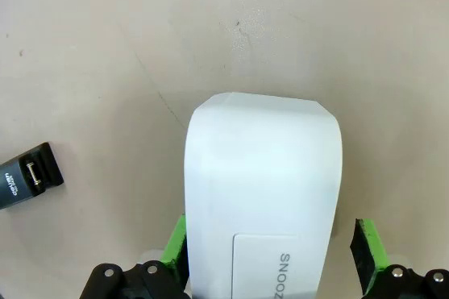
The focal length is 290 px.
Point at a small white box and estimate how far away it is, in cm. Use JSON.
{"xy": [262, 177], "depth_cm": 8.2}
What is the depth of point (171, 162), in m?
0.165
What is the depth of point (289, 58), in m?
0.143
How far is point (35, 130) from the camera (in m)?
0.172
